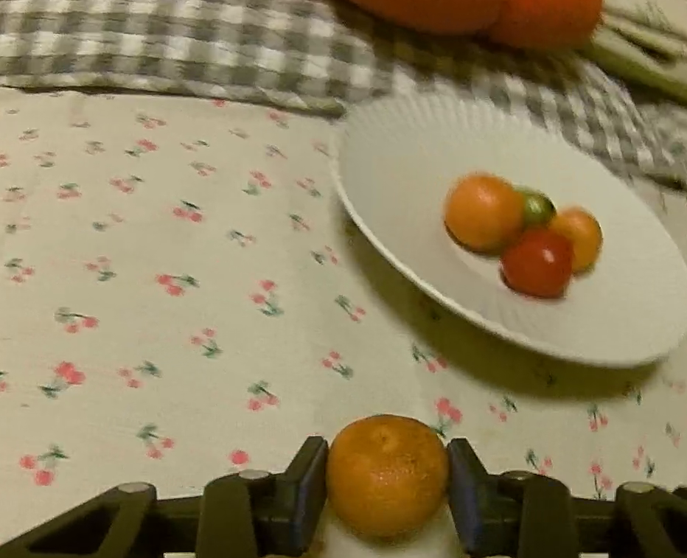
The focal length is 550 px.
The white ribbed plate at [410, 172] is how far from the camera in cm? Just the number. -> 30.1
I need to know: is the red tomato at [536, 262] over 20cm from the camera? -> Yes.
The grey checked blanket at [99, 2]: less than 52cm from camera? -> Yes.
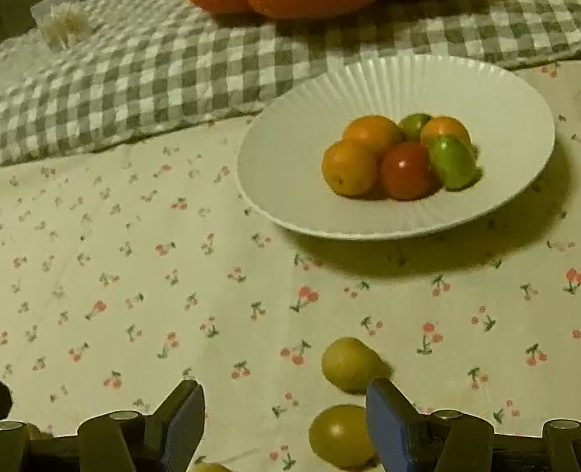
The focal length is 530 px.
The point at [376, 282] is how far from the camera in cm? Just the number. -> 30.0
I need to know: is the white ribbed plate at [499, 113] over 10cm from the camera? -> Yes.
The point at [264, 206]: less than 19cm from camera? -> No.
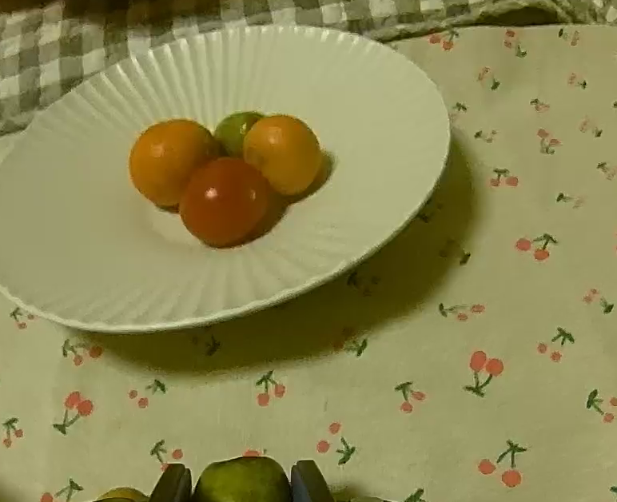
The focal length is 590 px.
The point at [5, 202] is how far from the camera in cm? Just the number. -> 25.3
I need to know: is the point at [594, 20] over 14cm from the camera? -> Yes.
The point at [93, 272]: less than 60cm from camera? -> Yes.
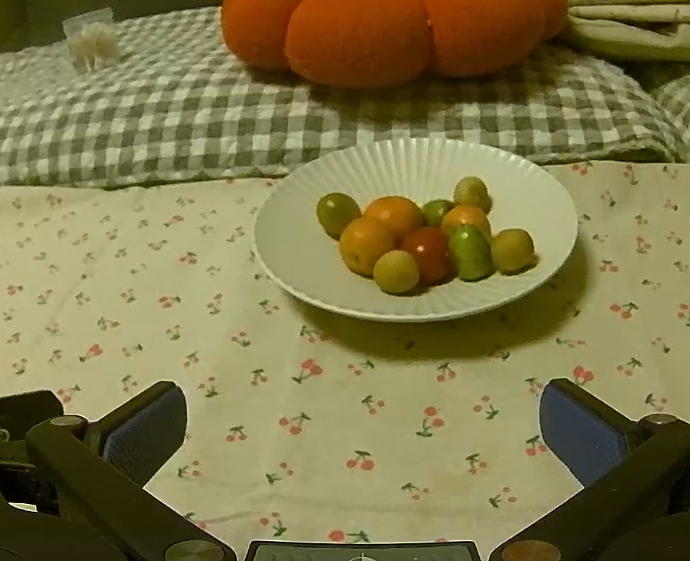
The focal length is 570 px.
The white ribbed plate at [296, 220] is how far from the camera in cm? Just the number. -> 39.9
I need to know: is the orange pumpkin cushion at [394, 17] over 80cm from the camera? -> No.
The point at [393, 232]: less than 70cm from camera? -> Yes.
